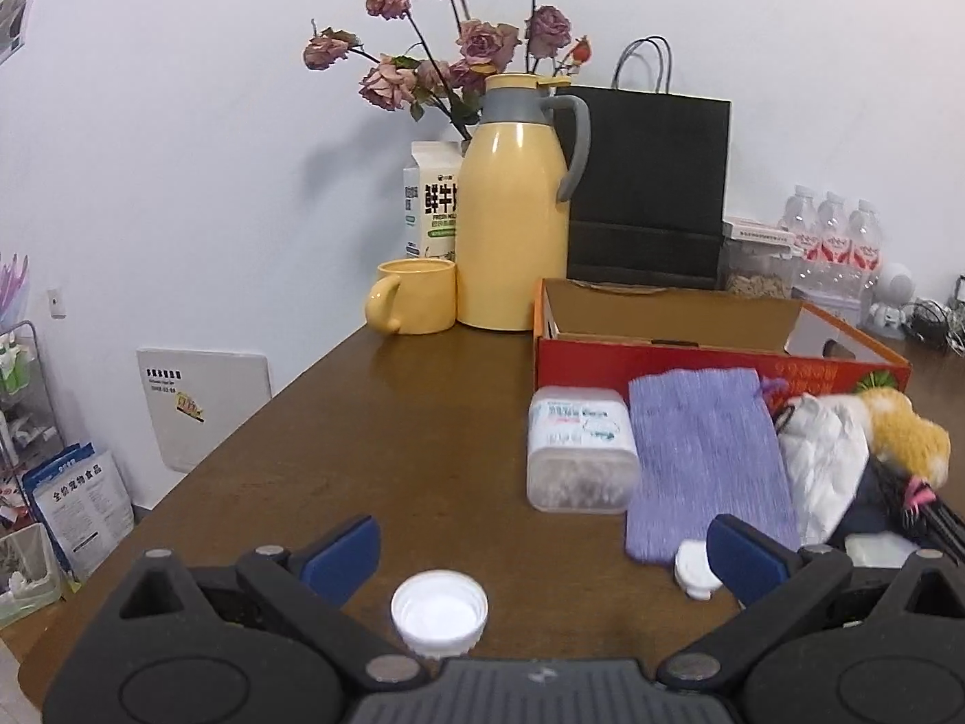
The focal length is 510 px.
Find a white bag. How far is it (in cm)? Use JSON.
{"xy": [823, 456], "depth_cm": 26.9}
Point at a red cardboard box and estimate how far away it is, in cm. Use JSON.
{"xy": [692, 363], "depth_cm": 36.0}
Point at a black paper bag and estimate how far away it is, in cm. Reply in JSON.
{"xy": [648, 188], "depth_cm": 68.0}
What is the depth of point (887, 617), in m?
0.063
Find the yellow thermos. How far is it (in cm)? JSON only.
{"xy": [514, 209], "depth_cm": 55.9}
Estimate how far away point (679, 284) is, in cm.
72.0
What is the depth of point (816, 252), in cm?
74.1
